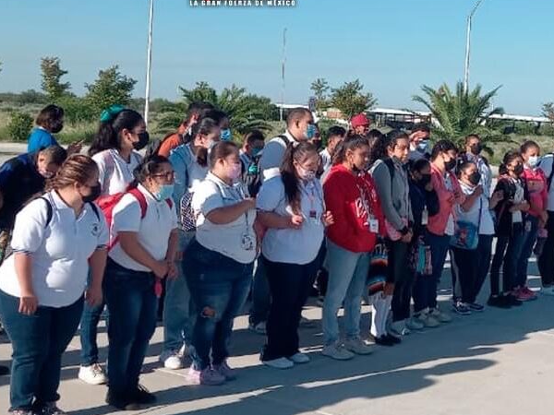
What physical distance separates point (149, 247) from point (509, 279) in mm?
5197

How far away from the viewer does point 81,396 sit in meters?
5.28

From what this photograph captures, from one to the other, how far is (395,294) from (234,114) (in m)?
13.9

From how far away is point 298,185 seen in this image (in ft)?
20.0

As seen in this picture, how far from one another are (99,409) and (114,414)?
0.43 feet

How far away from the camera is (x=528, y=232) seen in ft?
30.1

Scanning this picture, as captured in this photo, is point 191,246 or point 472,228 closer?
point 191,246

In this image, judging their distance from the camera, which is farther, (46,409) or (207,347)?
(207,347)

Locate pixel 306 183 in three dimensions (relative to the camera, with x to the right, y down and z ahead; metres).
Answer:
(0.21, -0.17, 6.15)

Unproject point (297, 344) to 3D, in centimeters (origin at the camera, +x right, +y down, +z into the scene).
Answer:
(16, 106, 642)

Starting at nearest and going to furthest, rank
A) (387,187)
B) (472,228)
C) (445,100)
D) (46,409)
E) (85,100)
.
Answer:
(46,409), (387,187), (472,228), (445,100), (85,100)

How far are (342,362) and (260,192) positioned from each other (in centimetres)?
151

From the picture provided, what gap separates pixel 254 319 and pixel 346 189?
5.41 ft

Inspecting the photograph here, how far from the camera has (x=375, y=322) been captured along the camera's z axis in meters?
7.09

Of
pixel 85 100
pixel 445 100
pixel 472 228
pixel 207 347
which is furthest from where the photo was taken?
pixel 85 100

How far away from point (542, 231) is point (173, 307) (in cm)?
507

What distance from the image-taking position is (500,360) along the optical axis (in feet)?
22.3

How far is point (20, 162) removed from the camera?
20.3 feet

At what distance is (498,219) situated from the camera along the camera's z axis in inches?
351

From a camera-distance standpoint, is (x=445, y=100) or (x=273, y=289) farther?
(x=445, y=100)

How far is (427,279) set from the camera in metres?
7.79

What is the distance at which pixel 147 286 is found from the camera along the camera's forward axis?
5043 millimetres

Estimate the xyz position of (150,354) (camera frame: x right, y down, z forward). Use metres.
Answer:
(-0.99, 1.14, 6.39)
